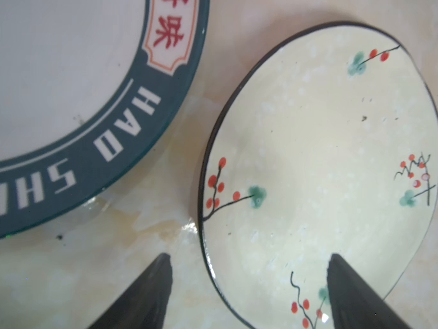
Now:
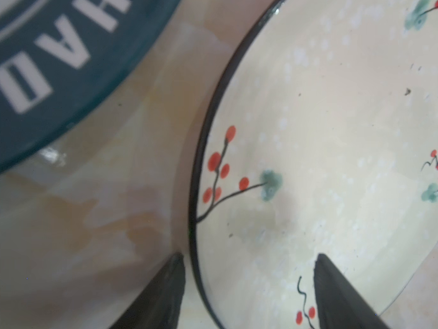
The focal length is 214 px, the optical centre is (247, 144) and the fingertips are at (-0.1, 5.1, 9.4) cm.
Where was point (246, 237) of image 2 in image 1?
[242, 236]
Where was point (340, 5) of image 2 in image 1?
[291, 71]
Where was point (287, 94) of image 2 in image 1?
[261, 132]
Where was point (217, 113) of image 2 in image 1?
[214, 149]
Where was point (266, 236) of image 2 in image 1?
[258, 236]
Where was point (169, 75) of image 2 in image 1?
[183, 128]
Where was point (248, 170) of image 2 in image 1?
[239, 186]
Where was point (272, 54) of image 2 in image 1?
[244, 109]
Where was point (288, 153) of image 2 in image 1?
[269, 173]
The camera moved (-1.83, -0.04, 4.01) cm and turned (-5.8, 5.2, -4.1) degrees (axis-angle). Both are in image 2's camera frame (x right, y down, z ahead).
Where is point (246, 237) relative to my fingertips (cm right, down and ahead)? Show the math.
In image 1: (242, 236)
Lens distortion: small
Without the rotation = (242, 236) rotated by (5.8, -5.2, 4.1) degrees = (217, 211)
Shift in x = 217 - 246 = -29 px
Pixels from centre = 217 - 247 = -30 px
Depth = (focal length * move right - pixels from centre * move ahead) / shift = (214 * (-1.83) - (-30) * 4.01) / (-29) = (-391.62 - (-120.3)) / (-29) = -271.32 / (-29) = 9.4 cm
Right of the camera: about -0.1 cm
Down from the camera: about 3.8 cm
Offset = (right, down, depth) - fingertips = (-0.1, 3.8, 9.4) - (-0.1, 5.1, 9.4) = (0.0, -1.3, 0.0) cm
If I closed now, would that point be between the fingertips? maybe
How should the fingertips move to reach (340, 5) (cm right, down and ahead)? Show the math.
In image 1: (291, 71)
Lens distortion: small
Without the rotation = (291, 71) rotated by (5.8, -5.2, 4.1) degrees = (278, 50)
Shift in x = 278 - 340 = -62 px
Pixels from centre = 278 - 247 = 31 px
Depth = (focal length * move right - pixels from centre * move ahead) / shift = (214 * (-1.83) - 31 * 4.01) / (-62) = (-391.62 - 124.31) / (-62) = -515.93 / (-62) = 8.3 cm
Right of the camera: about 3.6 cm
Down from the camera: about -5.1 cm
Offset = (right, down, depth) - fingertips = (3.6, -5.1, 8.3) - (-0.1, 5.1, 9.4) = (3.7, -10.2, -1.1) cm
If I closed now, would that point be between the fingertips? no
